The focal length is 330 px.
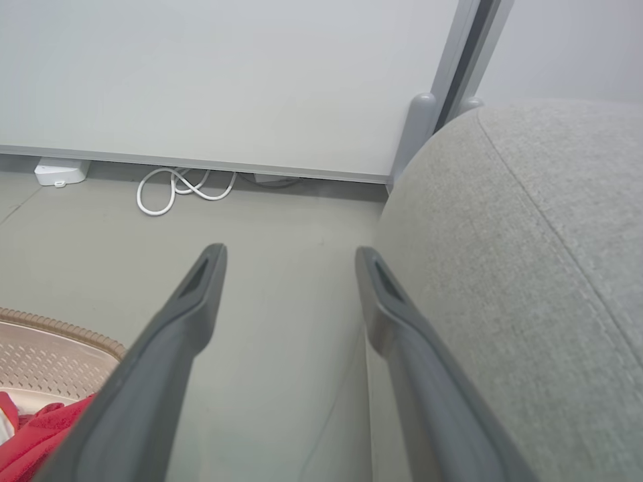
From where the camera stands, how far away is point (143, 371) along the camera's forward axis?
0.062m

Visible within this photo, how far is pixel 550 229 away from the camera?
0.159 meters

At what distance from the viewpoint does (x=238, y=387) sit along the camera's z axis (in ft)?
1.349

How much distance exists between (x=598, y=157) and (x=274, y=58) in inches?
18.05

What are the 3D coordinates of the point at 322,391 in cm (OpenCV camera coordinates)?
(0.1, 19.4, 42.3)

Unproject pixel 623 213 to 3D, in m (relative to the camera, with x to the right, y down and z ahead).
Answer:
(0.135, -0.012, 0.151)

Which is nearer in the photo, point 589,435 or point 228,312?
point 589,435

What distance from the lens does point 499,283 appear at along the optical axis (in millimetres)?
162

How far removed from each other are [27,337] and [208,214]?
1.254 feet

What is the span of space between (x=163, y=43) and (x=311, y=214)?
1.271ft

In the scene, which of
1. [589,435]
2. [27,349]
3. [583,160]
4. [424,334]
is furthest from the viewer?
[27,349]

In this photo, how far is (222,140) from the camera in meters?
0.598

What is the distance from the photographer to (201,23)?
0.465 meters

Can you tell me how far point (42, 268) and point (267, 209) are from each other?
1.326 feet

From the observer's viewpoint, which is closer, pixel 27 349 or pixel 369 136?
pixel 27 349

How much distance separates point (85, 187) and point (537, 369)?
2.626ft

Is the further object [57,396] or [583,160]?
[57,396]

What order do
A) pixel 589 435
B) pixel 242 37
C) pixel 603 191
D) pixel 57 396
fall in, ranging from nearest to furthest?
pixel 589 435, pixel 603 191, pixel 57 396, pixel 242 37

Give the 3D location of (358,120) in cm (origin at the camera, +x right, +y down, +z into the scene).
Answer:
(6.3, -21.0, 57.5)

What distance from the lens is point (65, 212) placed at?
1.944 ft

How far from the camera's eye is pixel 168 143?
601 millimetres

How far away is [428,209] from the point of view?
0.242 meters

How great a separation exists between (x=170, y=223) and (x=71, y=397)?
0.336 meters
